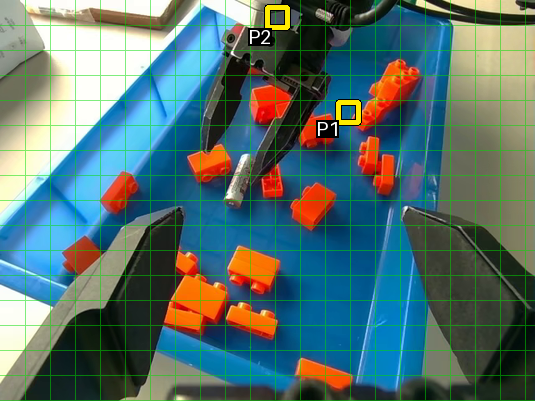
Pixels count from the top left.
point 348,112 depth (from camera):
31.0cm
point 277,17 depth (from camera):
16.9cm
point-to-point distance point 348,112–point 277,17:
15.8cm
